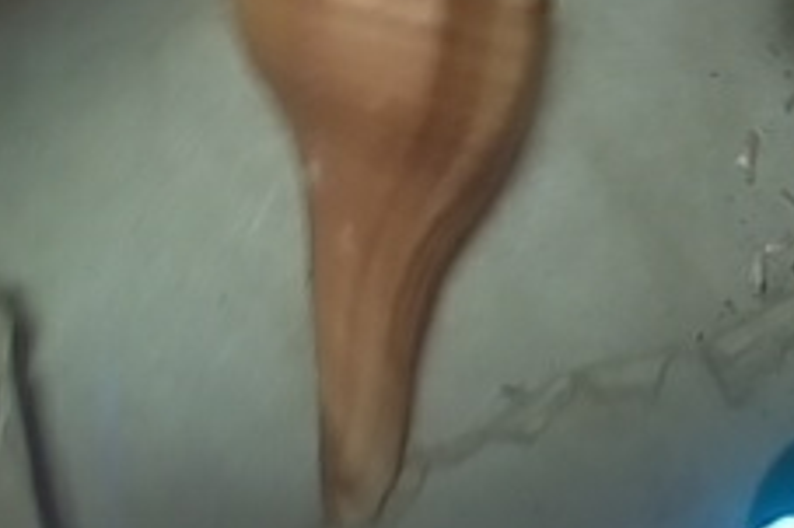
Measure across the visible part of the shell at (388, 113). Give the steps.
Physical span ≈ 2.6 cm
Opposite edges: (290, 132), (545, 85)
Span in the image = √((545 − 290)² + (132 − 85)²) = 259 px
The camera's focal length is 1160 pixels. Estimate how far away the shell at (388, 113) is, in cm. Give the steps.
Depth = focal length × physical span / span in the image = 1160 × 2.6 / 259 = 11.6 cm
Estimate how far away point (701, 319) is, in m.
0.119
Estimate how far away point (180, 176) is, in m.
0.128
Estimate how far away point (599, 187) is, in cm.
12.2
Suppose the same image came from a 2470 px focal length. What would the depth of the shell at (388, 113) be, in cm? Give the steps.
Depth = focal length × physical span / span in the image = 2470 × 2.6 / 259 = 24.8 cm
